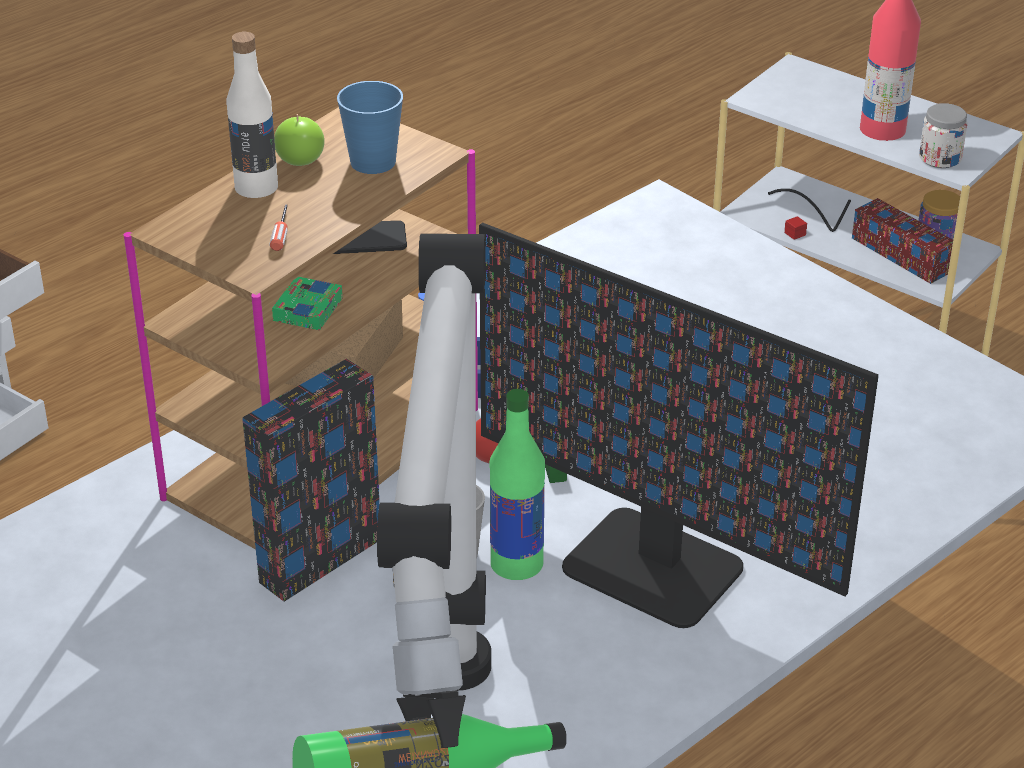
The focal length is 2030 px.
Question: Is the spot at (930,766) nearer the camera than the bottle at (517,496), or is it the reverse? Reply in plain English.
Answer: For the spot at (930,766) versus the bottle at (517,496), closer to the camera is the bottle at (517,496).

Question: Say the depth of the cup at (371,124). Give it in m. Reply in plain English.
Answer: From where the picture was taken, the cup at (371,124) is about 2.78 meters away.

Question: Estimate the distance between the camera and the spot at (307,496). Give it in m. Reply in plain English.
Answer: In camera coordinates, the spot at (307,496) has a depth of 2.76 meters.

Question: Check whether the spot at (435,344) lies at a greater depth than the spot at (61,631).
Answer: No

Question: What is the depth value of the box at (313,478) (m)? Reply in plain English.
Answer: Seen from the camera, the box at (313,478) lies at a depth of 2.75 meters.

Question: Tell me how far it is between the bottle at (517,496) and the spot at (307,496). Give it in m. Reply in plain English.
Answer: Measured point to point, the bottle at (517,496) and the spot at (307,496) are 0.29 meters apart.

